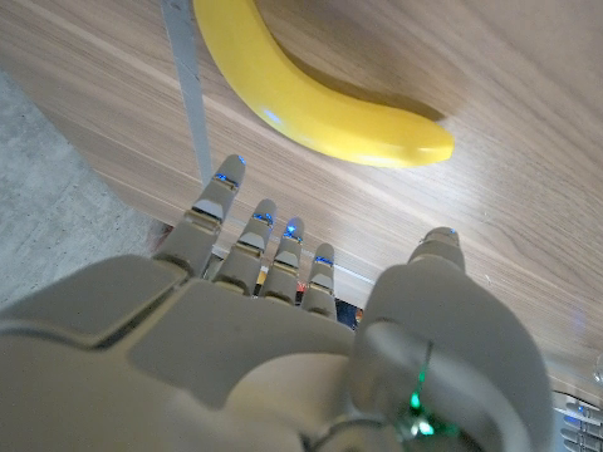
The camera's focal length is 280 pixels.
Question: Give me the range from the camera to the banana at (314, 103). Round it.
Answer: Approx. 16 cm.

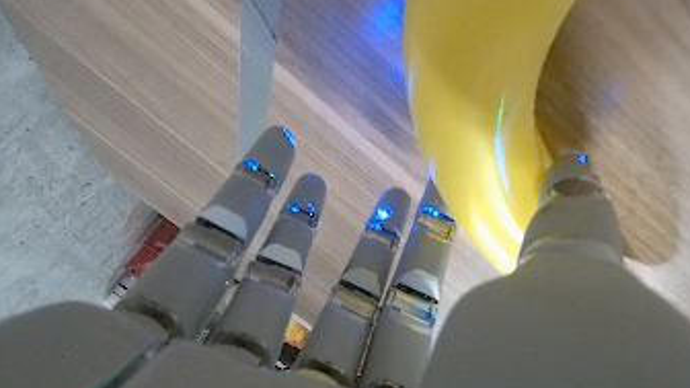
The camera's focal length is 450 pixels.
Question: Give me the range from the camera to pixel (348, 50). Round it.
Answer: Approx. 19 cm.

